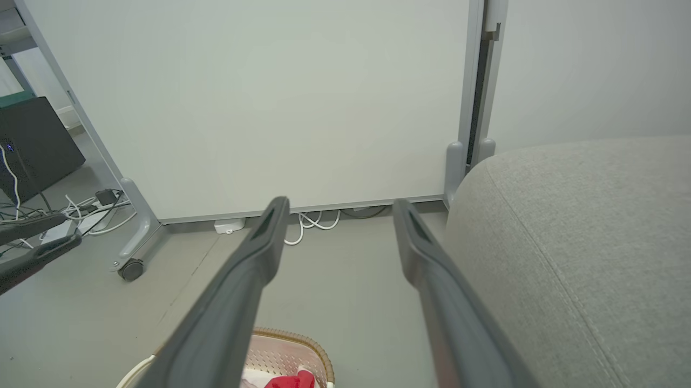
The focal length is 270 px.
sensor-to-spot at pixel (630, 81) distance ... 55.5 cm
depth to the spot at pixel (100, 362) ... 55.5 cm
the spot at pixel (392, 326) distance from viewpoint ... 54.2 cm
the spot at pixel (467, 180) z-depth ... 42.6 cm
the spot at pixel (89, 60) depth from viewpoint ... 59.3 cm
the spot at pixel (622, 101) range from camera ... 58.2 cm
